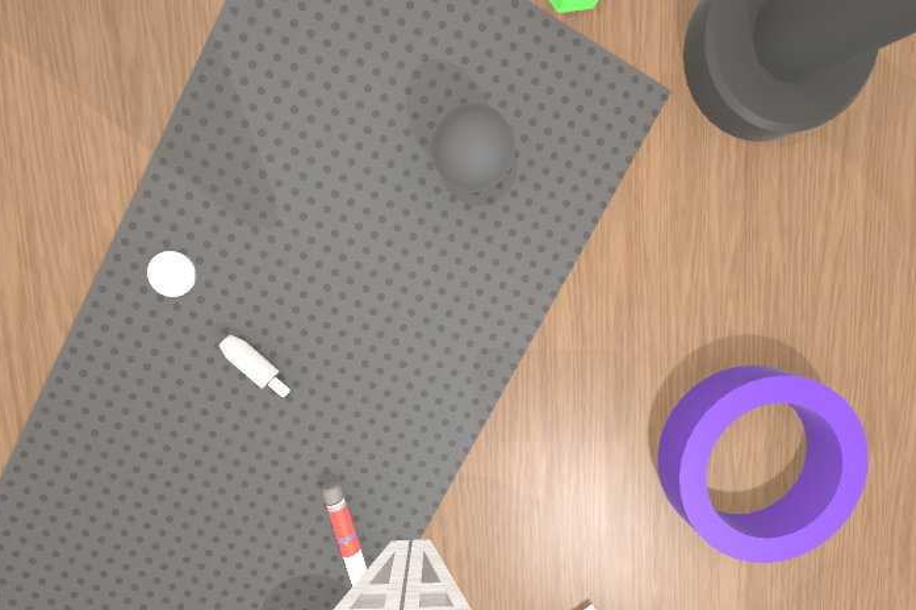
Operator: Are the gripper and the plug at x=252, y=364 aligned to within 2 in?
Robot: no
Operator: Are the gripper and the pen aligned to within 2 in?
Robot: no
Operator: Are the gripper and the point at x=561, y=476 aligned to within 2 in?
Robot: no
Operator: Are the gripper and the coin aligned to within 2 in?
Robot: no
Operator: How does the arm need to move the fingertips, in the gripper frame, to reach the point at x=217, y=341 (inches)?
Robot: 4.3 in to the left, 1.7 in up, 4.8 in forward
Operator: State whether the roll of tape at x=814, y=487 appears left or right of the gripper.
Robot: right
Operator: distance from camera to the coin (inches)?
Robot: ~9.4 in
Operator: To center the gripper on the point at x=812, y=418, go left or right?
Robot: right
